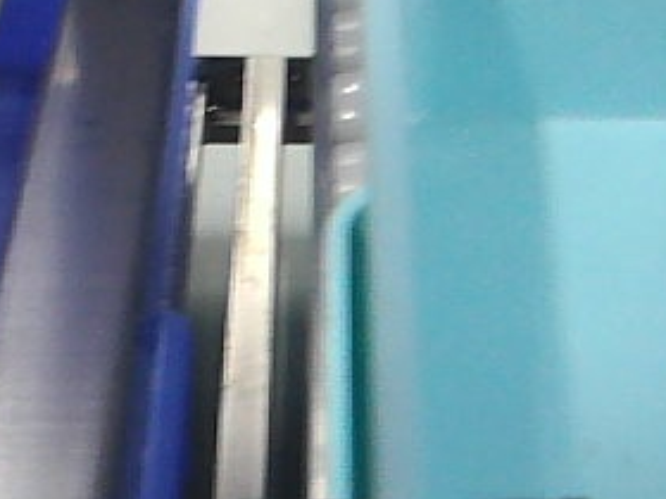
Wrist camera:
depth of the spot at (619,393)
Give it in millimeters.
215
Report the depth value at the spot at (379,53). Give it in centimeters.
14.0
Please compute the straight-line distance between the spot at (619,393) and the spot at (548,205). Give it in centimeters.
4.1
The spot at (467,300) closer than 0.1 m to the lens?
nope
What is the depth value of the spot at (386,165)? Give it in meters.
0.128
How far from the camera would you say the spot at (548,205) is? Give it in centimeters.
23.4
